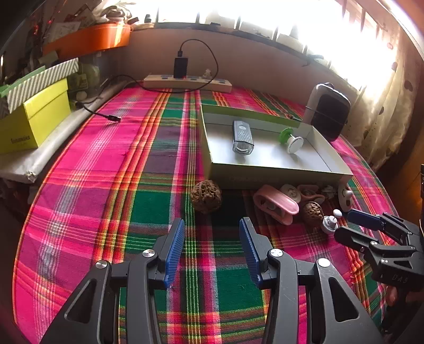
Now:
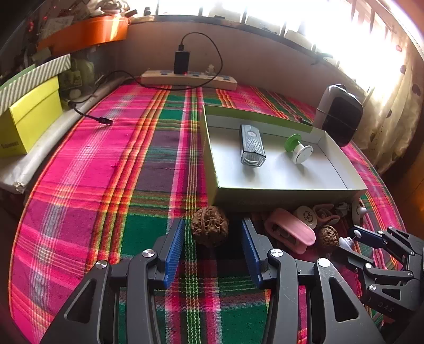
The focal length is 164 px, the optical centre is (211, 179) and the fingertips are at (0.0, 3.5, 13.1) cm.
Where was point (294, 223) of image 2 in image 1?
[279, 197]
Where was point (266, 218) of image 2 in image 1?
[255, 192]
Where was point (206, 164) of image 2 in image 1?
[202, 151]
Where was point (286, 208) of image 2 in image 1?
[272, 185]
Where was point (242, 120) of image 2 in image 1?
[234, 117]
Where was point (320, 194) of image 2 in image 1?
[304, 175]
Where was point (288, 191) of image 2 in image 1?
[272, 168]
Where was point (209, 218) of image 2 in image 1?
[205, 187]
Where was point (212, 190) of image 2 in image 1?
[207, 167]
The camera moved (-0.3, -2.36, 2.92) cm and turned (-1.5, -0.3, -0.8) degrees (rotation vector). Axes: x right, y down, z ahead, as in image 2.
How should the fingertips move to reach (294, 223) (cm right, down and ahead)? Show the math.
In image 1: (279, 197)
Lens distortion: too large to triangulate
Depth by eye ≈ 12.0 cm
Right of the camera ≈ 6.9 cm
Down from the camera ≈ 3.7 cm
Offset = (right, down, depth) - fingertips = (6.9, 3.7, 12.0) - (0.0, 3.5, 13.1) = (6.9, 0.2, -1.1) cm
Between the fingers? no
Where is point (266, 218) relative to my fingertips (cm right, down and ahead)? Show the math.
In image 1: (255, 192)
Lens distortion: too large to triangulate
Depth by eye ≈ 13.2 cm
Right of the camera ≈ 4.8 cm
Down from the camera ≈ 3.4 cm
Offset = (right, down, depth) - fingertips = (4.8, 3.4, 13.2) - (0.0, 3.5, 13.1) = (4.8, -0.1, 0.1) cm
Between the fingers? maybe
